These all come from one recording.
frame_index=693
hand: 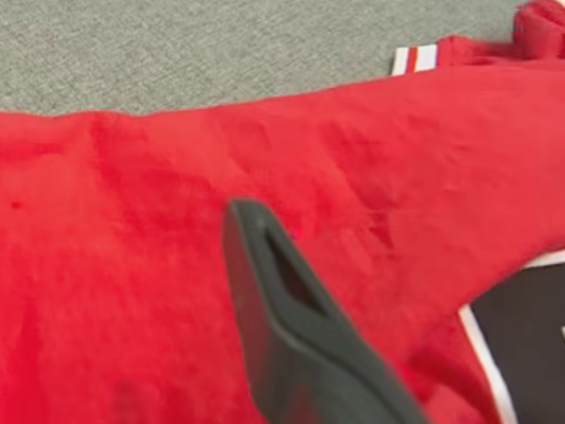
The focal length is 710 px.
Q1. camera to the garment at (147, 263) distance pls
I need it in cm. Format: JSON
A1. {"estimate_cm": 16}

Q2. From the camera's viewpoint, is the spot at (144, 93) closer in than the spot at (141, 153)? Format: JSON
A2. {"estimate": false}

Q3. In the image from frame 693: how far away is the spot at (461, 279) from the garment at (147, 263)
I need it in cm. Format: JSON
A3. {"estimate_cm": 6}

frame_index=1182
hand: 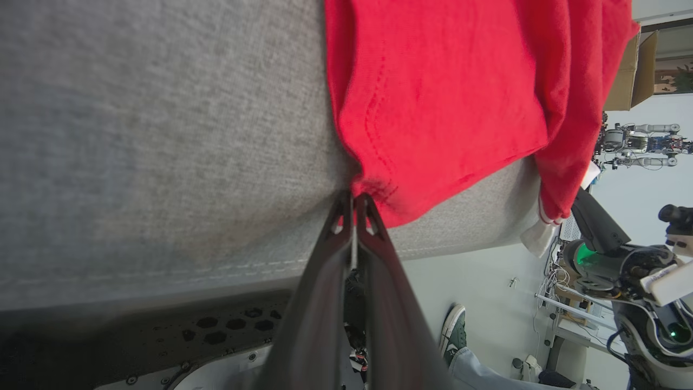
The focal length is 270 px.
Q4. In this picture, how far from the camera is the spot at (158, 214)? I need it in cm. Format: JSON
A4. {"estimate_cm": 6}

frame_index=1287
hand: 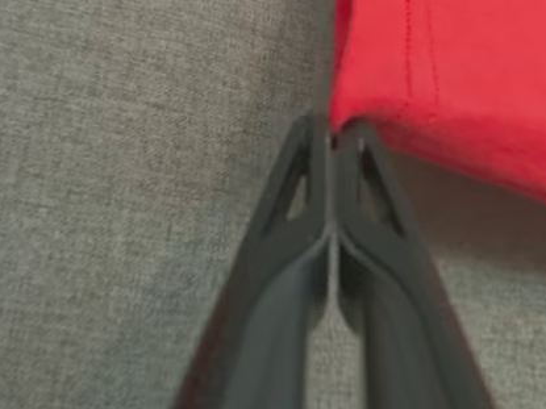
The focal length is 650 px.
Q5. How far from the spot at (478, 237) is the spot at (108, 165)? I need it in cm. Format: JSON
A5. {"estimate_cm": 9}

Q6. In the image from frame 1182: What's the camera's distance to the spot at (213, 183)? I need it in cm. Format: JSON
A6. {"estimate_cm": 7}

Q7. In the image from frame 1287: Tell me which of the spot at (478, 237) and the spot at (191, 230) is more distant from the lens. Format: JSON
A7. {"estimate": "spot at (478, 237)"}

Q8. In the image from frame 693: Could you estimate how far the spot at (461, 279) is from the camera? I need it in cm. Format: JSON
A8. {"estimate_cm": 15}

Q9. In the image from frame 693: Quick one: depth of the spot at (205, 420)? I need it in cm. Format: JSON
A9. {"estimate_cm": 14}

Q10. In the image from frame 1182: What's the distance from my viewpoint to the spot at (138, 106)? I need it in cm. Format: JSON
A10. {"estimate_cm": 5}

